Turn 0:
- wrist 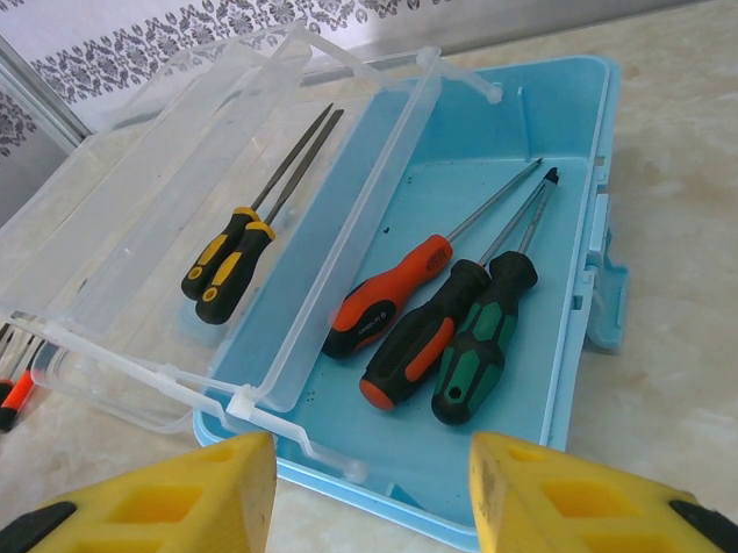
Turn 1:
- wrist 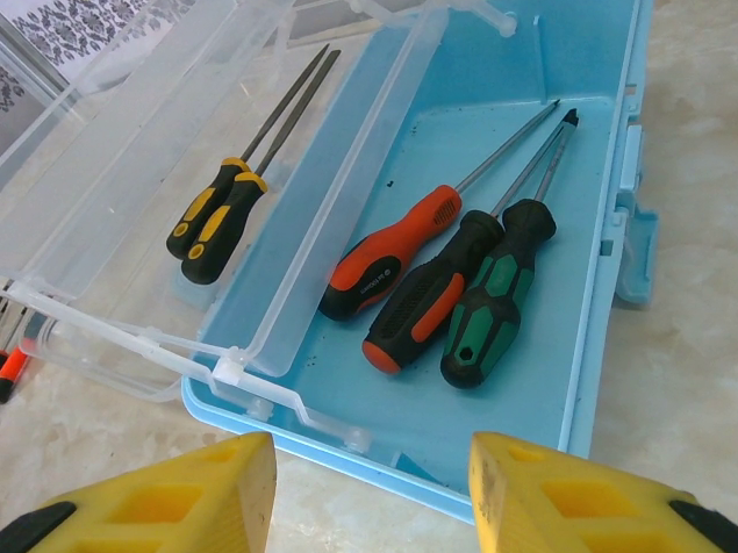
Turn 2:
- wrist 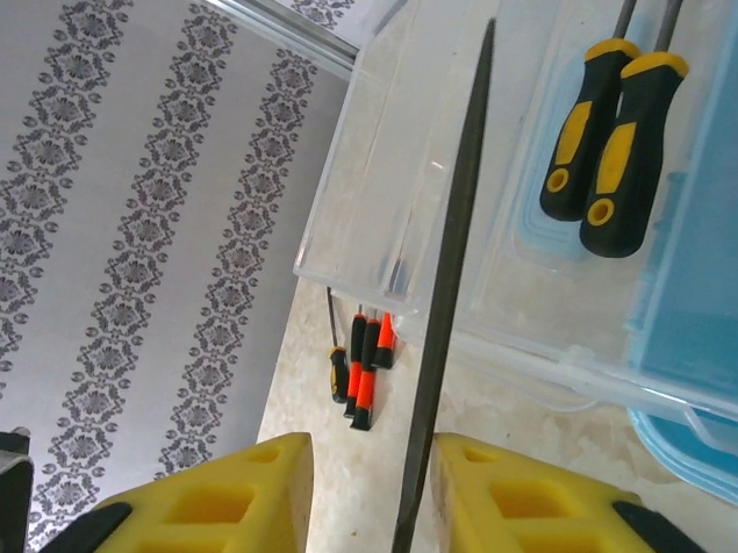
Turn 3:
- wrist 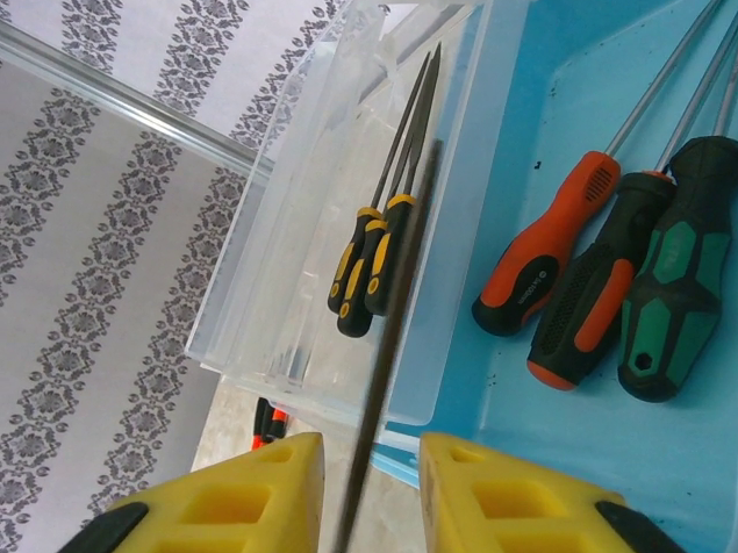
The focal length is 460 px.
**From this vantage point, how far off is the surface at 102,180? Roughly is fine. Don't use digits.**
Seventy-three centimetres

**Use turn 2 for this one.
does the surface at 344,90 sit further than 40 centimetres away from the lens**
Yes

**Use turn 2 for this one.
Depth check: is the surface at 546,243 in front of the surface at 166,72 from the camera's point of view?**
Yes

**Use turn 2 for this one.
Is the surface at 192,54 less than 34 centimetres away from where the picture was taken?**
No

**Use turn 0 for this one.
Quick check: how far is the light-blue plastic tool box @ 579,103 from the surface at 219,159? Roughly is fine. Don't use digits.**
Twenty-two centimetres

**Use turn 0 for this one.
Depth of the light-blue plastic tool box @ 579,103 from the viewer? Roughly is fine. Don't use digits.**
Twenty-eight centimetres

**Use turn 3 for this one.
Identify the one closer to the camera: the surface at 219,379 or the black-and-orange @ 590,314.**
The black-and-orange @ 590,314

